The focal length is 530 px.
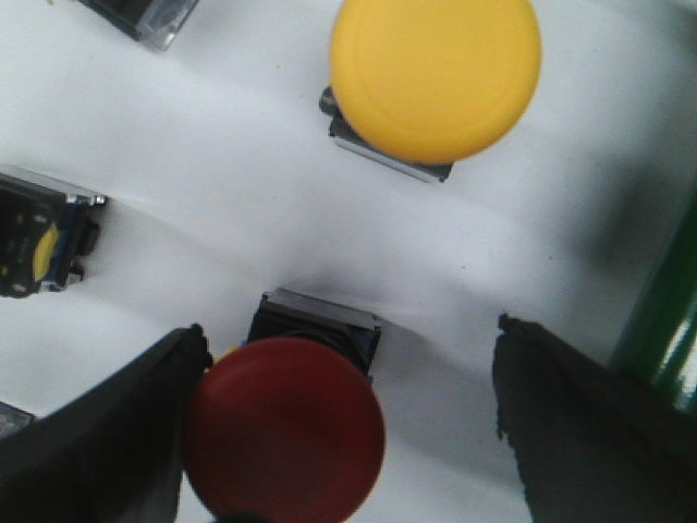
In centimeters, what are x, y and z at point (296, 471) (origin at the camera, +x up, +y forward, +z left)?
(-4.3, 9.9, 1.0)

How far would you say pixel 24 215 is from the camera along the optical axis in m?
0.134

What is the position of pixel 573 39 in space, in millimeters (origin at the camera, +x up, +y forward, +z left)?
(62, 169, -70)

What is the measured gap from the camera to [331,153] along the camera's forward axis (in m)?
0.171

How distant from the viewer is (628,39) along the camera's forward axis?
0.169 meters

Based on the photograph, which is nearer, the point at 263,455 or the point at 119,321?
the point at 263,455

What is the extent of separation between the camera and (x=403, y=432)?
175mm

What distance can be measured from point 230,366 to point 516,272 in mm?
106

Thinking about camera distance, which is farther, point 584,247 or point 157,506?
point 584,247

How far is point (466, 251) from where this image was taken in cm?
17.2

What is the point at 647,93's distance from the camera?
169 mm

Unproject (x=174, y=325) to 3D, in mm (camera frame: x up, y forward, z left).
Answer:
(-29, 174, 57)

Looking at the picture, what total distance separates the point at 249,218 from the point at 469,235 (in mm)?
71

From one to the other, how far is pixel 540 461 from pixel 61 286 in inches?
5.32

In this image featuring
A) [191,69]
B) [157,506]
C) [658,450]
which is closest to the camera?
[658,450]

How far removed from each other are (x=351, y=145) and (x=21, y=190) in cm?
8.6

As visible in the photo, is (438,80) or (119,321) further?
(119,321)

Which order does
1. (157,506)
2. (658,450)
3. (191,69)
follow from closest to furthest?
(658,450) → (157,506) → (191,69)

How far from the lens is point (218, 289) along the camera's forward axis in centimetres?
17.3

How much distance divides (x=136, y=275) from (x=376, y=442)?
0.107m

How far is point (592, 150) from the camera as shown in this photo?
6.70 inches

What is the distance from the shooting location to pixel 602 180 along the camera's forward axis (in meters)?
0.170

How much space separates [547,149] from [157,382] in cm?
13.4
